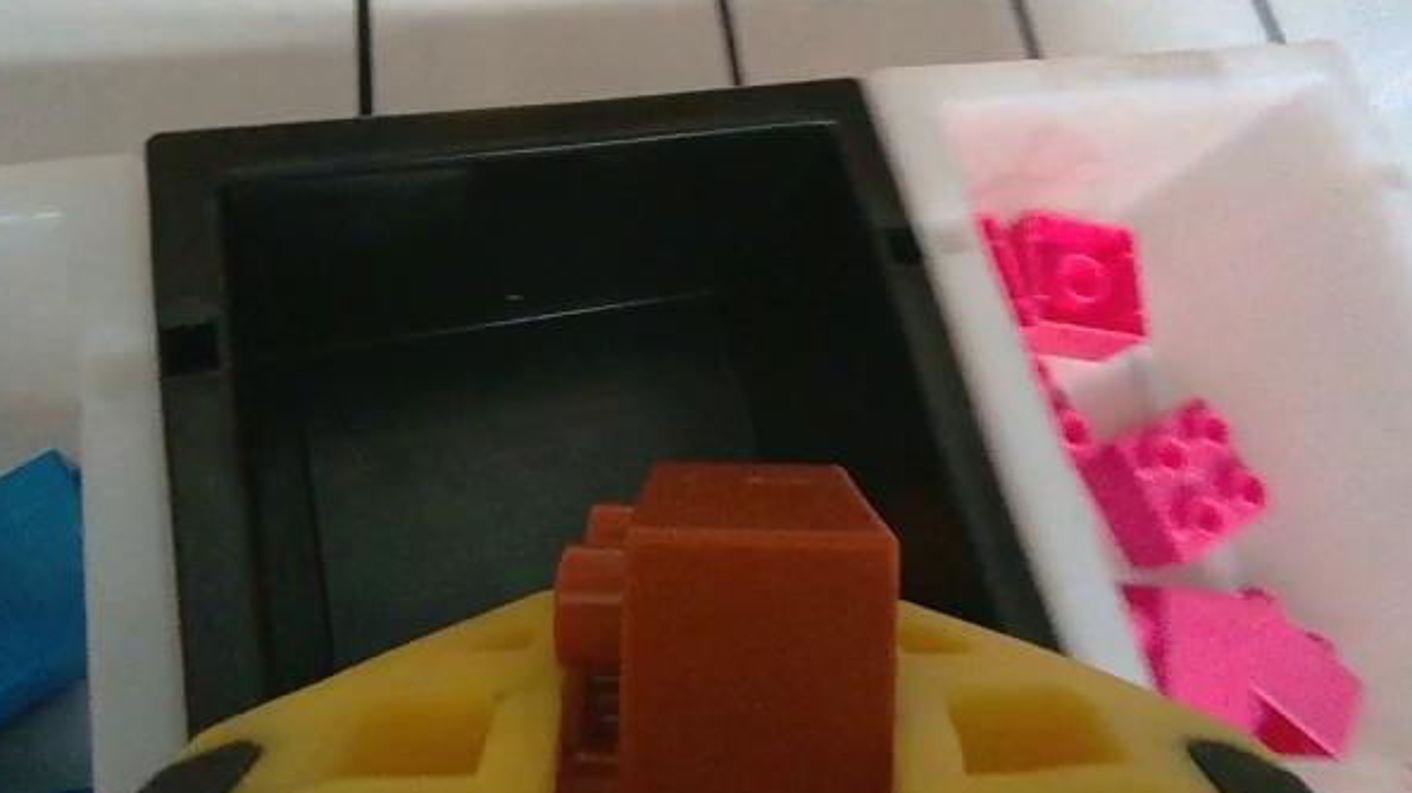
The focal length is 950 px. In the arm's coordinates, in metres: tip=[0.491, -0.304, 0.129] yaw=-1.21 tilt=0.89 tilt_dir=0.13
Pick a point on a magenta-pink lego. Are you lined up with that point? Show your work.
Magenta-pink lego: at (1175, 491)
Going straight down, the gripper lands at: (705, 643)
Offset right in the picture ≈ 0.144 m
Offset up in the picture ≈ 0.041 m
Picture right, in the arm's axes = (cos(yaw), sin(yaw)) = (cos(-1.21), sin(-1.21)) = (0.353, -0.936)
Picture up, in the arm's axes = (-sin(yaw), cos(yaw)) = (0.936, 0.353)
Move = offset right * picture right + offset up * picture up = 0.144 * (0.353, -0.936) + 0.041 * (0.936, 0.353) = (0.089, -0.120) m
Target = tip + move = (0.491, -0.304) + (0.089, -0.120) = (0.580, -0.424) m
Distance to move = sqrt(0.089^2 + (-0.120)^2) = 0.149 m
Lined up (within 0.02 m)? 0.149 >= 0.02, so no
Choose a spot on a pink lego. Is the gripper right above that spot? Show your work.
Pink lego: at (1270, 663)
Going straight down, the gripper lands at: (705, 643)
Offset right in the picture ≈ 0.150 m
Offset up in the picture ≈ 0.002 m
Picture right, in the arm's axes = (cos(yaw), sin(yaw)) = (cos(-1.21), sin(-1.21)) = (0.353, -0.936)
Picture up, in the arm's axes = (-sin(yaw), cos(yaw)) = (0.936, 0.353)
Move = offset right * picture right + offset up * picture up = 0.150 * (0.353, -0.936) + 0.002 * (0.936, 0.353) = (0.055, -0.140) m
Target = tip + move = (0.491, -0.304) + (0.055, -0.140) = (0.546, -0.444) m
Distance to move = sqrt(0.055^2 + (-0.140)^2) = 0.150 m
Lined up (within 0.02 m)? 0.150 >= 0.02, so no
